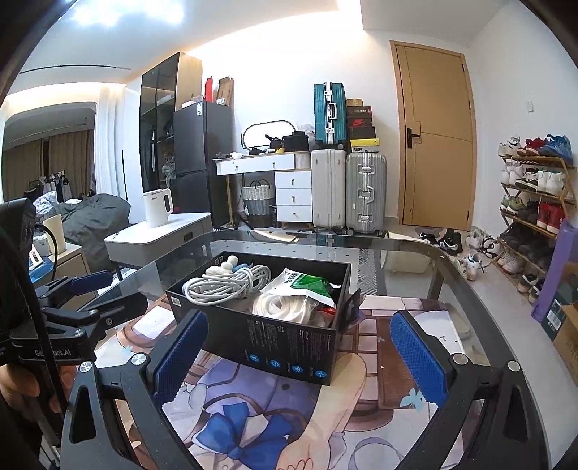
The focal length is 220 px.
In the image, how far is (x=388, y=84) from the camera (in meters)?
1.690

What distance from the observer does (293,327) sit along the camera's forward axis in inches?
6.31

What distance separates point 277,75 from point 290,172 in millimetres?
1284

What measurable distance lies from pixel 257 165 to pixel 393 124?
1.445 meters

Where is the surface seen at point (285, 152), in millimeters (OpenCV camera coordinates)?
(-137, -896, 1890)

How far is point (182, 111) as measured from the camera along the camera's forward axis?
6.136ft

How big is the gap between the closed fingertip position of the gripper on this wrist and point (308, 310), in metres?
0.054

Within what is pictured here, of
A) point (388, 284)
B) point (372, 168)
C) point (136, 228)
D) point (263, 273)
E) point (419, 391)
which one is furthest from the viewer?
point (372, 168)

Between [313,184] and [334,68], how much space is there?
4.555ft

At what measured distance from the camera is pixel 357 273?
40.7 cm

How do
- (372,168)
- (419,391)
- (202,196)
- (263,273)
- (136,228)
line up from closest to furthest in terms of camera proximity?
(419,391)
(263,273)
(136,228)
(372,168)
(202,196)

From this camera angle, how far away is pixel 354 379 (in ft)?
0.602

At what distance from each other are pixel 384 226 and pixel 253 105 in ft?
6.600

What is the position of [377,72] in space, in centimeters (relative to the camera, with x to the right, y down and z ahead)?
(81.0, -185.8, 166.2)

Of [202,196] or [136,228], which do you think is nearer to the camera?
[136,228]

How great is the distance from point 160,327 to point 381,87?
2.545m

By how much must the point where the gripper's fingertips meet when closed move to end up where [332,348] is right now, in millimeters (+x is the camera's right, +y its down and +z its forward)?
(23, 38, 28)

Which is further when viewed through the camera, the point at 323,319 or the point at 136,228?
the point at 136,228

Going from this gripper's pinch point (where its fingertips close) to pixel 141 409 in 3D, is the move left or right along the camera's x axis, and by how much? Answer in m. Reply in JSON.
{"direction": "left", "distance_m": 0.044}

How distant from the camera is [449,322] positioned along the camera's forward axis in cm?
24.0

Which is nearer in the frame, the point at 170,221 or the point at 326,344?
the point at 326,344

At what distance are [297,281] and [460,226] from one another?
260.2cm

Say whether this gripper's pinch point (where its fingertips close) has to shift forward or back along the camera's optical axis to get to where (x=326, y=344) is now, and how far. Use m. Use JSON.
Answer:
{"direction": "forward", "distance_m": 0.028}

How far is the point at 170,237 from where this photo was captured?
1.038m

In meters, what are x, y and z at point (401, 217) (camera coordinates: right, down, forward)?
(1.105, -0.356, 2.224)

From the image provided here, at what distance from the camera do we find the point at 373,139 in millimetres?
1690

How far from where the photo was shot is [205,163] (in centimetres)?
203.6
